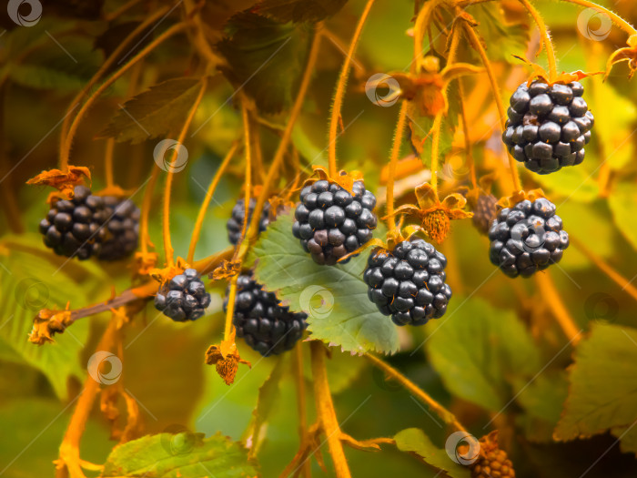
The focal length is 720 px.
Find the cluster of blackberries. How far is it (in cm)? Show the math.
Location: (91, 226)
Opposite edges: (39, 224), (137, 228)
Apparent span = √((137 - 39)² + (228 - 224)²) = 98 px
Actual span ≈ 2.6 cm
Distance = focal length × actual span / apparent span = 720 × 2.6 / 98 = 19.1 cm
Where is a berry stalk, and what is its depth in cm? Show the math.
Location: (170, 175)
Opposite edges: (166, 264), (208, 67)
Apparent span = √((208 - 166)² + (264 - 67)²) = 201 px
Actual span ≈ 4.6 cm
Distance = focal length × actual span / apparent span = 720 × 4.6 / 201 = 16.5 cm
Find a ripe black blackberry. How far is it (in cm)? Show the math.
Location: (548, 126)
Opposite edges: (533, 171), (561, 84)
Apparent span = √((561 - 533)² + (171 - 84)²) = 91 px
Actual span ≈ 1.9 cm
Distance = focal length × actual span / apparent span = 720 × 1.9 / 91 = 15.0 cm
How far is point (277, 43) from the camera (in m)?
0.189
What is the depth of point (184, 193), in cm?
27.0
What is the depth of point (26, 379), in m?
0.228
